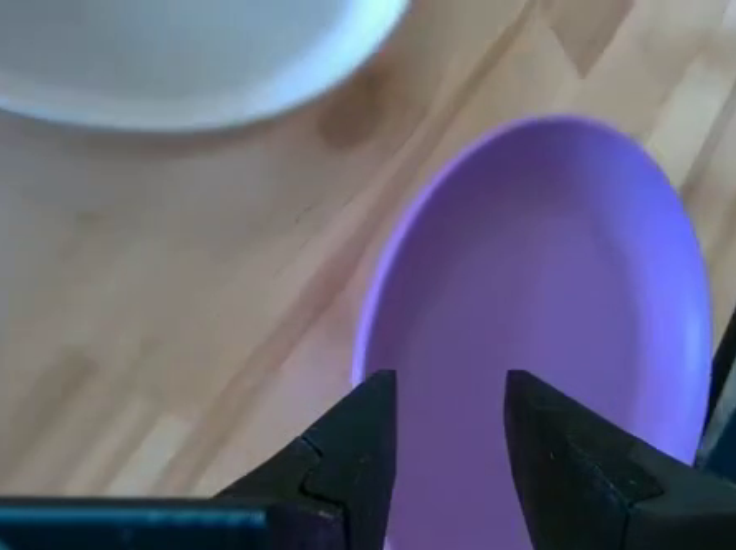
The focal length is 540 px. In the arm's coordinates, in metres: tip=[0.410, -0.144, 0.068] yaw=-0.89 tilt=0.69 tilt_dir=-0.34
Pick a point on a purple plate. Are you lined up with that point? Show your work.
Purple plate: pixel (554, 314)
Spot straight below the gripper: (305, 360)
Offset right in the picture ≈ 0.113 m
Offset up in the picture ≈ 0.011 m
Picture right, in the arm's axes = (cos(yaw), sin(yaw)) = (cos(-0.89), sin(-0.89)) = (0.629, -0.777)
Picture up, in the arm's axes = (-sin(yaw), cos(yaw)) = (0.777, 0.629)
Move = offset right × picture right + offset up × picture up = 0.113 × (0.629, -0.777) + 0.011 × (0.777, 0.629) = (0.080, -0.081) m
Target = tip + move = (0.410, -0.144) + (0.080, -0.081) = (0.490, -0.225) m
Length of the move = √(0.080² + (-0.081)²) = 0.114 m
Lined up (within 0.02 m)? 0.114 ≥ 0.02, so no
